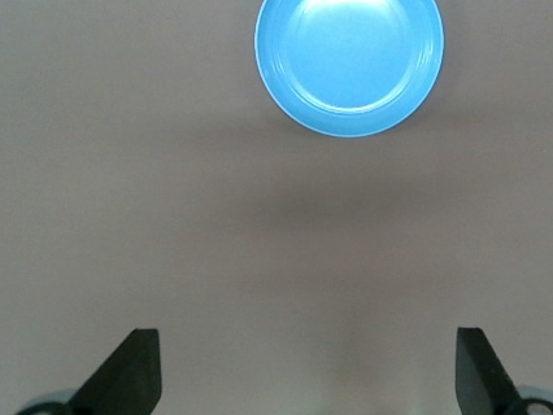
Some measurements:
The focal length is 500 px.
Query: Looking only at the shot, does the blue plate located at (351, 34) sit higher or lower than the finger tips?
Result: Higher.
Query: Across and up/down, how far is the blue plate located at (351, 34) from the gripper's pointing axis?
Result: Right by 2.0 cm, up by 15.2 cm.
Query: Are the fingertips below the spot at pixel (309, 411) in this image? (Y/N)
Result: N.
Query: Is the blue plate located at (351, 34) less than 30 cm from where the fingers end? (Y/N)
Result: N.
